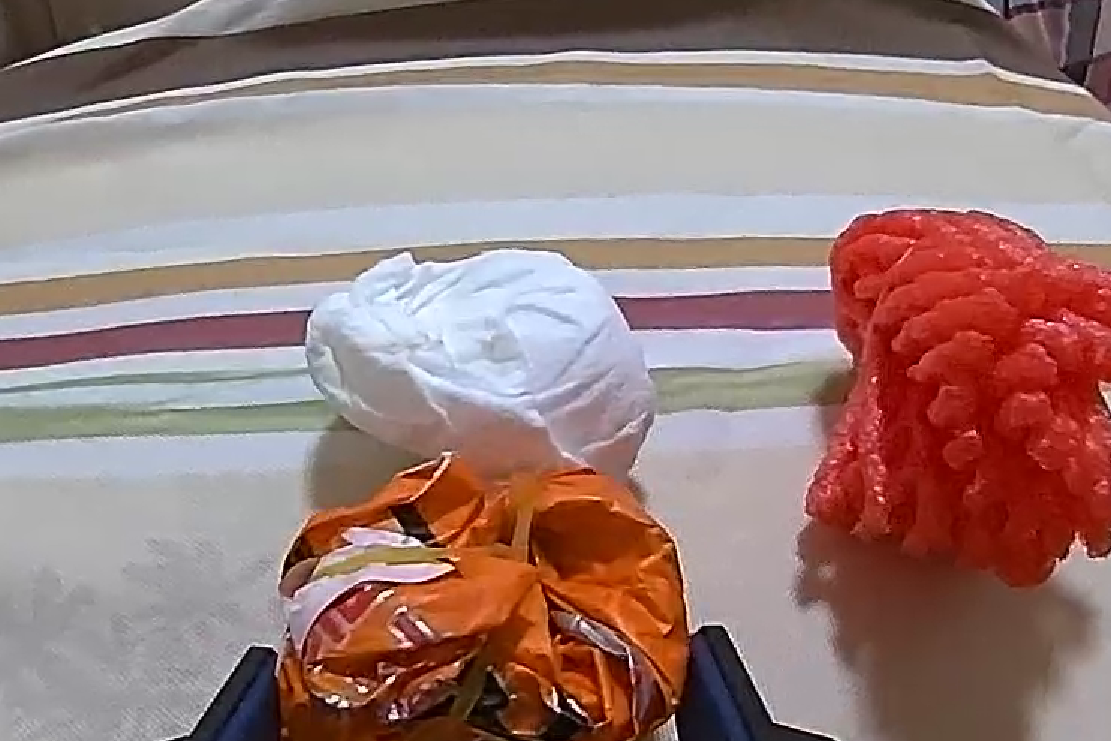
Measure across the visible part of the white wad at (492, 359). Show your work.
Real span ≈ 5.6 cm
Endpoints: (305, 349), (647, 368)
Span in pixels = √((647 − 305)² + (368 − 349)²) = 343 px
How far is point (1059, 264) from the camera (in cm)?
11.1
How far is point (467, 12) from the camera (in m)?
0.279
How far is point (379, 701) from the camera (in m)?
0.097
